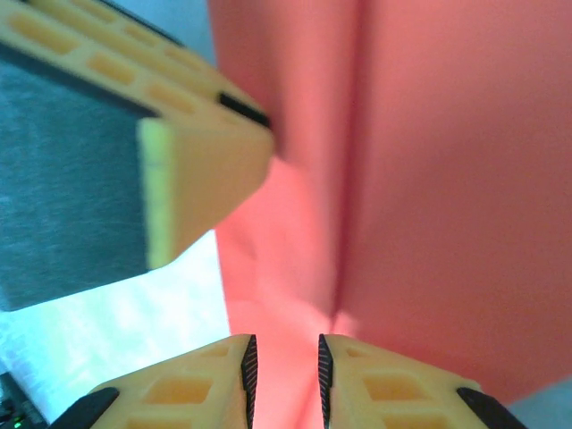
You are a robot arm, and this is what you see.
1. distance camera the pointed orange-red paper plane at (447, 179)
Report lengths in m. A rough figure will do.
approximately 0.08 meters
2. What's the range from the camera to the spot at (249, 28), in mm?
approximately 101 millimeters
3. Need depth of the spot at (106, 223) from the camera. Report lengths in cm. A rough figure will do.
approximately 7 centimeters
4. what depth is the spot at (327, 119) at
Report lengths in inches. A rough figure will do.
approximately 4 inches
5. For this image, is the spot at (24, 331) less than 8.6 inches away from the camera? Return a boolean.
false
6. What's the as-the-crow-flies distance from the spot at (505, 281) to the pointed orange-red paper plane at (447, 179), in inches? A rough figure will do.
approximately 1 inch
